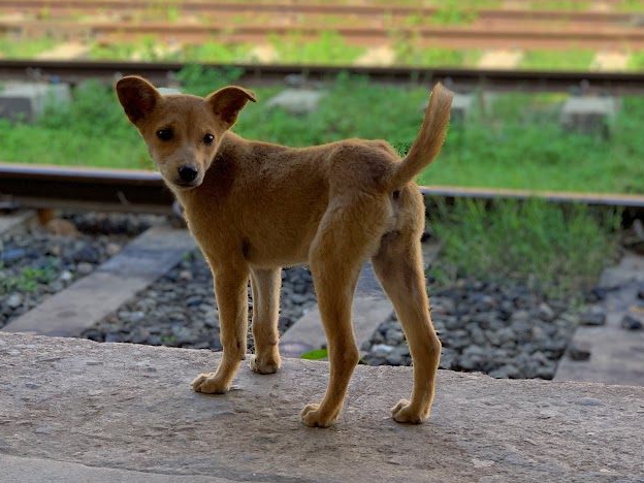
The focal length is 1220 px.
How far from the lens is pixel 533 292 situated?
554 cm

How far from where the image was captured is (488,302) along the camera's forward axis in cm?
540

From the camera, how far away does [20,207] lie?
22.0 feet

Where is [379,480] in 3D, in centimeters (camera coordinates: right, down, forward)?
(14, 60, 311)

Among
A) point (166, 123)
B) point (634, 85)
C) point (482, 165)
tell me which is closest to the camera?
point (166, 123)

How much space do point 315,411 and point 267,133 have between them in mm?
4721

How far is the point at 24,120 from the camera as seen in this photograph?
8.81 meters

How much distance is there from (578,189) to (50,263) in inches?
116

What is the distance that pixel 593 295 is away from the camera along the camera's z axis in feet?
18.0

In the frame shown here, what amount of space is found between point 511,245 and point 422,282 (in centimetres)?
265

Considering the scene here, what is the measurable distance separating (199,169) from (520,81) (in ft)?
20.6

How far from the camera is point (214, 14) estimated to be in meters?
12.9

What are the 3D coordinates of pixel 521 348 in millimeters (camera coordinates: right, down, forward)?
(800, 428, 4939)

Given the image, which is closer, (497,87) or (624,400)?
(624,400)

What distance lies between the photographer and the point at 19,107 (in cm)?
884

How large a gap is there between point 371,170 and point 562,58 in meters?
7.70

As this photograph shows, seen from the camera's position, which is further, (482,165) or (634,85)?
(634,85)

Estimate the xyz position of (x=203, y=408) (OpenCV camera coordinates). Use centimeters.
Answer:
(-34, 48, 357)

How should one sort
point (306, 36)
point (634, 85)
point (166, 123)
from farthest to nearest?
point (306, 36), point (634, 85), point (166, 123)

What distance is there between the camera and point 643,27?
11905 millimetres

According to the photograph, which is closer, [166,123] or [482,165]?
[166,123]

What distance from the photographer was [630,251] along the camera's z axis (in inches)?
238

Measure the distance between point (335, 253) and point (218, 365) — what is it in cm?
85
